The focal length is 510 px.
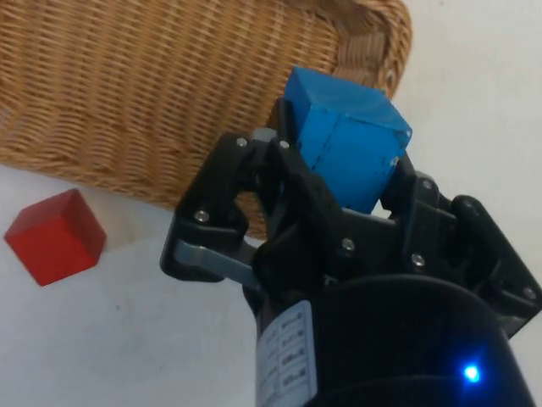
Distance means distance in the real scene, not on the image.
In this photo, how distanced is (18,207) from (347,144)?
32.6cm

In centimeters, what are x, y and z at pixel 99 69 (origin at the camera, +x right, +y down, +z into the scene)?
(-12.5, -10.3, 37.5)

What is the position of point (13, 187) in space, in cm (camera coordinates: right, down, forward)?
(-20.8, -2.0, 41.8)

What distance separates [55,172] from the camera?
0.36 m

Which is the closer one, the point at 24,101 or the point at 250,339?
the point at 24,101

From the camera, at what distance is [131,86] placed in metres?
0.38

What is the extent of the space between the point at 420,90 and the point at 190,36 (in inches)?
7.38

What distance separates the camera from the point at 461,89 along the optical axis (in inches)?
16.72

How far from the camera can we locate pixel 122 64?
375mm

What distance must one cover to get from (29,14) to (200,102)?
129mm

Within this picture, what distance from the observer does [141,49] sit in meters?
0.37

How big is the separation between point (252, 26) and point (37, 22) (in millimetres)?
149

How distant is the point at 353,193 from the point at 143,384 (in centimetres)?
39.1

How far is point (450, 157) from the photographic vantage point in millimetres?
451

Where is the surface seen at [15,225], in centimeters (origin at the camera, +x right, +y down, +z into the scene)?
(-19.7, 1.0, 39.8)

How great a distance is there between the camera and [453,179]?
0.46m

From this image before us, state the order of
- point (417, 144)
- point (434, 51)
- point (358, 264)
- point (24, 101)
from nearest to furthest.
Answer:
1. point (358, 264)
2. point (24, 101)
3. point (434, 51)
4. point (417, 144)

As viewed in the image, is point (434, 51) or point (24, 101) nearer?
point (24, 101)

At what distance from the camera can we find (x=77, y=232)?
0.40m

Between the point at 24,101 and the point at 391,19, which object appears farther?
the point at 24,101

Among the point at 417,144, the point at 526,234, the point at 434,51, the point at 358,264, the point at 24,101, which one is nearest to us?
the point at 358,264

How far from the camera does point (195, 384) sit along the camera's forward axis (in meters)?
0.53

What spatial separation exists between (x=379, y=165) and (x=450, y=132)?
260mm
